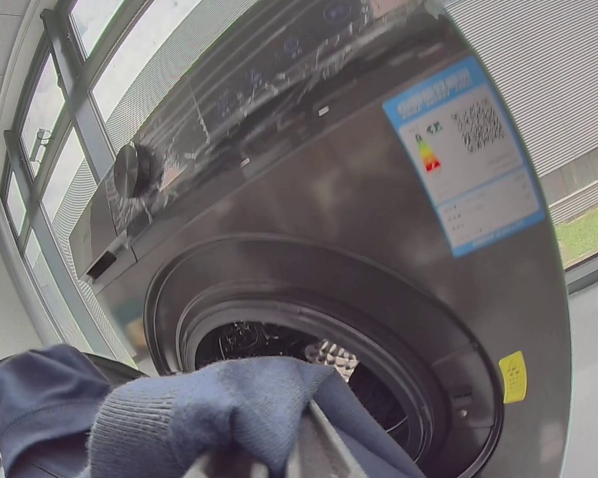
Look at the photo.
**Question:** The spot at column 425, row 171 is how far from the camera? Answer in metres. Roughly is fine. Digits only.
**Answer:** 0.16

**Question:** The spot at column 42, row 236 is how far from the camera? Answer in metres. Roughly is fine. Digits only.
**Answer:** 1.76

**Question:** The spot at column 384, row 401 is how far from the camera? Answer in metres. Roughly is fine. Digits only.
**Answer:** 0.38

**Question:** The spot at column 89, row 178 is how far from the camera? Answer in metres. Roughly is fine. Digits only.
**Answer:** 1.33

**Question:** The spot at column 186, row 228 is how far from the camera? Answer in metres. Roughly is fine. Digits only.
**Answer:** 0.24

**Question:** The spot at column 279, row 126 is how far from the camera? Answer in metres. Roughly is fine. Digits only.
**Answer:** 0.18

